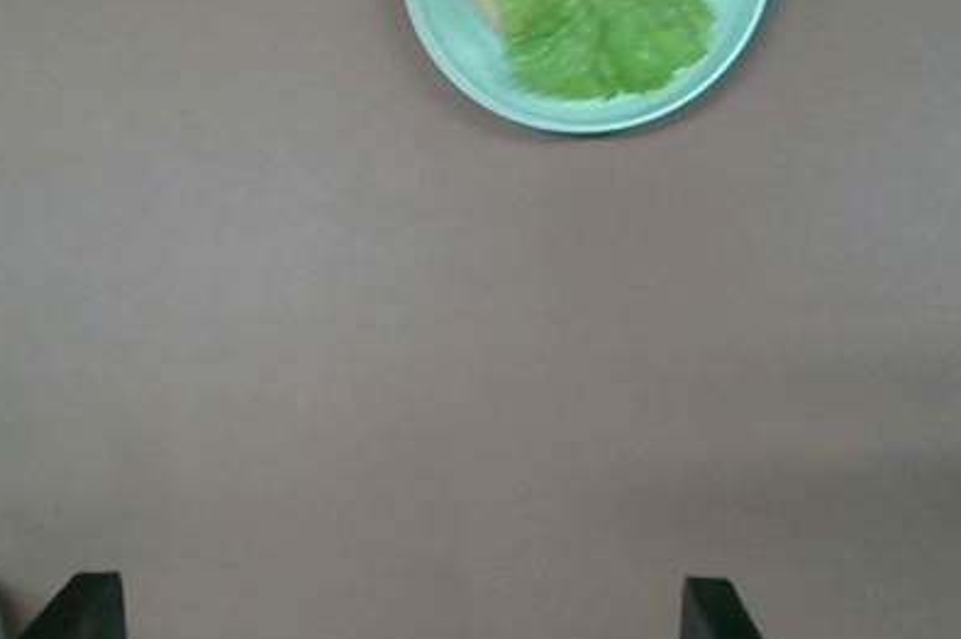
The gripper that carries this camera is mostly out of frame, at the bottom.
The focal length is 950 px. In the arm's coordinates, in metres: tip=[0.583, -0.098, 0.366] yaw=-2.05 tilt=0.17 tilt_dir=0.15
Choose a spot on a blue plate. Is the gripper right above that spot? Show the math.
Blue plate: pixel (457, 35)
Spot straight below the gripper: (510, 419)
Offset right in the picture ~ -0.024 m
Offset up in the picture ~ 0.211 m
Picture right, in the arm's axes = (cos(yaw), sin(yaw)) = (cos(-2.05), sin(-2.05)) = (-0.461, -0.887)
Picture up, in the arm's axes = (-sin(yaw), cos(yaw)) = (0.887, -0.461)
Move = offset right * picture right + offset up * picture up = -0.024 * (-0.461, -0.887) + 0.211 * (0.887, -0.461) = (0.198, -0.076) m
Target = tip + move = (0.583, -0.098) + (0.198, -0.076) = (0.781, -0.174) m
Distance to move = sqrt(0.198**2 + (-0.076)**2) = 0.212 m
Lined up (within 0.02 m)? 0.212 >= 0.02, so no
